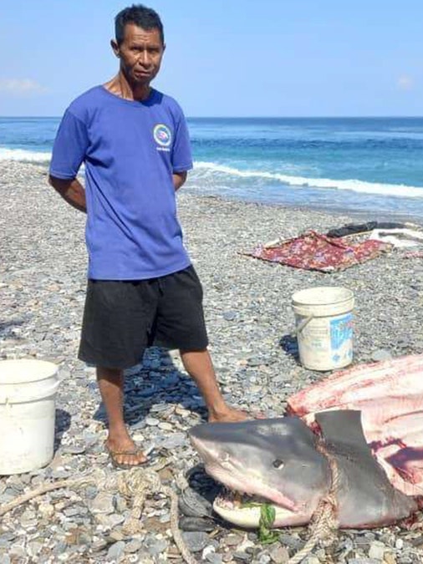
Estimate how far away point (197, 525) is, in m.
3.469
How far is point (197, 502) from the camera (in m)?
3.559
